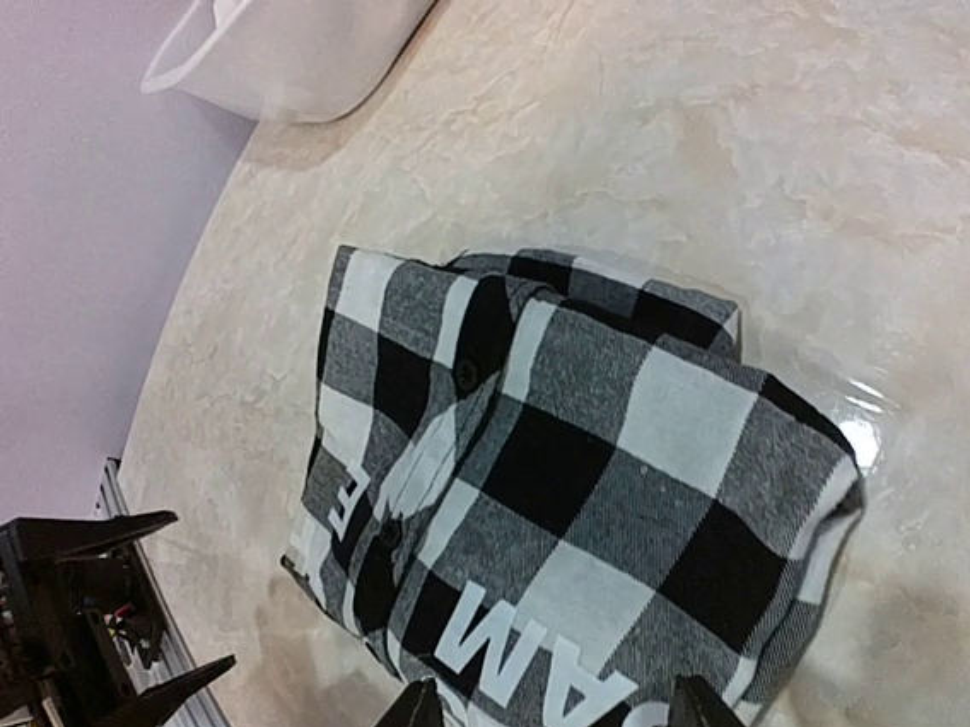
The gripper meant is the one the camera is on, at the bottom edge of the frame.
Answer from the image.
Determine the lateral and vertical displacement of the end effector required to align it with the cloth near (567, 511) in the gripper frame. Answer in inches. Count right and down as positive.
0.2, 1.1
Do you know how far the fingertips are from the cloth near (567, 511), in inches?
4.2
